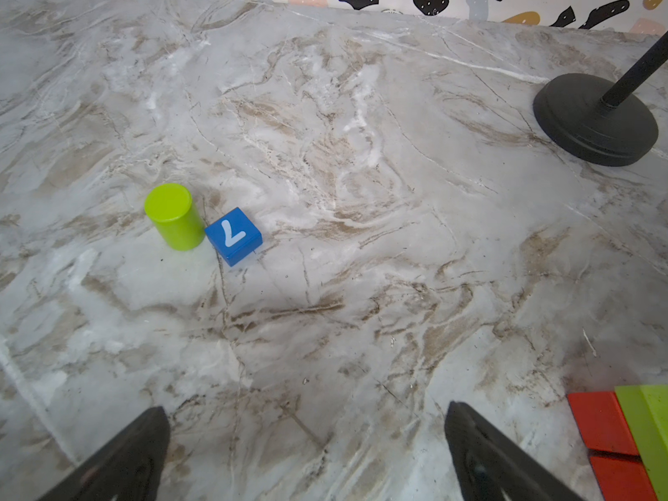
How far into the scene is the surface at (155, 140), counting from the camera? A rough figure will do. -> 24 cm
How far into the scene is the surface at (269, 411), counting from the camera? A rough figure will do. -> 17 cm
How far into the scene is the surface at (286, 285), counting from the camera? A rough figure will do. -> 20 cm
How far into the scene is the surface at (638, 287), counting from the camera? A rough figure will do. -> 25 cm
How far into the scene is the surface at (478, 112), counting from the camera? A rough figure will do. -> 32 cm
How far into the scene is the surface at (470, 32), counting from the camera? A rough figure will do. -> 39 cm
